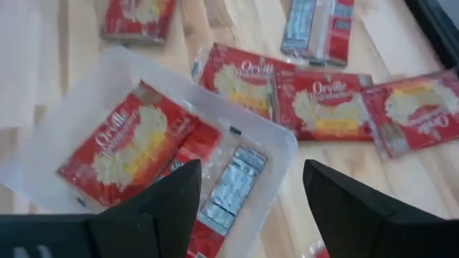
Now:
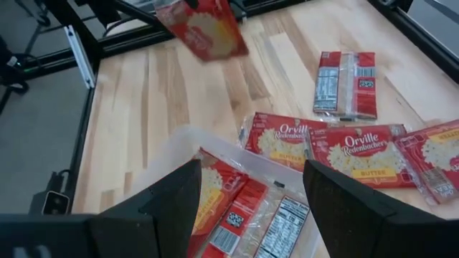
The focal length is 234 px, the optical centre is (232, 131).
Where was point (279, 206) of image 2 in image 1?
[233, 155]
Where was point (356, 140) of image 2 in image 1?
[323, 88]
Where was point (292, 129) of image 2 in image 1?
[255, 68]
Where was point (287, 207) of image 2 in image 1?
[243, 157]
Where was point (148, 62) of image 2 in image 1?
out of view
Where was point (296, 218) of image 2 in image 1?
[251, 169]
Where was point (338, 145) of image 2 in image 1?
[304, 91]
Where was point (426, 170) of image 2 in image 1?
[385, 125]
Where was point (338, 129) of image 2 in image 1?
[306, 73]
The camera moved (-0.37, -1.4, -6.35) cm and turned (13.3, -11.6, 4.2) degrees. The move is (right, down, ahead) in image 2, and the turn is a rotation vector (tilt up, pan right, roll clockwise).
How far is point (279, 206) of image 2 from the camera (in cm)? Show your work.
Match in image 1: (233, 155)
Lens distortion: small
Corrected for the turn = (233, 155) rotated by (-13.3, 11.6, -4.2) degrees = (287, 212)
Disparity in x = 287 - 279 = 8 px, too small to triangulate
Depth by eye ≈ 33.6 cm
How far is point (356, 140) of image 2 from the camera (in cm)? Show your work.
Match in image 1: (323, 88)
Lens distortion: small
Corrected for the turn = (323, 88) rotated by (-13.3, 11.6, -4.2) degrees = (379, 132)
Disparity in x = 379 - 356 = 23 px
Pixels from centre = 379 - 232 = 147 px
Depth = (focal length * move right - pixels from centre * move ahead) / disparity = (234 * (-0.37) - 147 * (-6.35)) / 23 = (-86.58 - (-933.45)) / 23 = 846.87 / 23 = 36.8 cm
